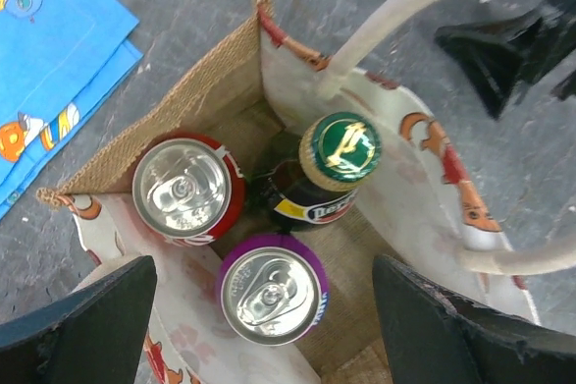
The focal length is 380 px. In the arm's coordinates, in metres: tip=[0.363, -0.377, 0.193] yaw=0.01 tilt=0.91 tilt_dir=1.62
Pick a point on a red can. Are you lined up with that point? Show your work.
Red can: at (188, 182)
Where the gripper would land if it went straight down: (268, 250)
Offset right in the picture ≈ -0.043 m
Offset up in the picture ≈ 0.037 m
Picture right, in the arm's axes = (cos(yaw), sin(yaw)) = (cos(0.01), sin(0.01)) = (1.000, 0.010)
Picture up, in the arm's axes = (-sin(yaw), cos(yaw)) = (-0.010, 1.000)
Move = offset right × picture right + offset up × picture up = -0.043 × (1.000, 0.010) + 0.037 × (-0.010, 1.000) = (-0.043, 0.037) m
Goal = tip + move = (0.363, -0.377) + (-0.043, 0.037) = (0.320, -0.340) m
Distance to move = √((-0.043)² + 0.037²) = 0.057 m
Lined up (within 0.02 m)? 0.057 ≥ 0.02, so no
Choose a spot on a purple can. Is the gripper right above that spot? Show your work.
Purple can: at (272, 283)
Where the gripper would land if it went straight down: (268, 250)
Offset right in the picture ≈ 0.002 m
Offset up in the picture ≈ -0.017 m
Picture right, in the arm's axes = (cos(yaw), sin(yaw)) = (cos(0.01), sin(0.01)) = (1.000, 0.010)
Picture up, in the arm's axes = (-sin(yaw), cos(yaw)) = (-0.010, 1.000)
Move = offset right × picture right + offset up × picture up = 0.002 × (1.000, 0.010) + (-0.017) × (-0.010, 1.000) = (0.002, -0.017) m
Goal = tip + move = (0.363, -0.377) + (0.002, -0.017) = (0.365, -0.394) m
Distance to move = √(0.002² + (-0.017)²) = 0.017 m
Lined up (within 0.02 m)? 0.017 < 0.02, so yes
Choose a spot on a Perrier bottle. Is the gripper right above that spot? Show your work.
Perrier bottle: at (308, 175)
Where the gripper would land if it went straight down: (268, 250)
Offset right in the picture ≈ 0.018 m
Offset up in the picture ≈ 0.033 m
Picture right, in the arm's axes = (cos(yaw), sin(yaw)) = (cos(0.01), sin(0.01)) = (1.000, 0.010)
Picture up, in the arm's axes = (-sin(yaw), cos(yaw)) = (-0.010, 1.000)
Move = offset right × picture right + offset up × picture up = 0.018 × (1.000, 0.010) + 0.033 × (-0.010, 1.000) = (0.018, 0.033) m
Goal = tip + move = (0.363, -0.377) + (0.018, 0.033) = (0.381, -0.344) m
Distance to move = √(0.018² + 0.033²) = 0.038 m
Lined up (within 0.02 m)? 0.038 ≥ 0.02, so no
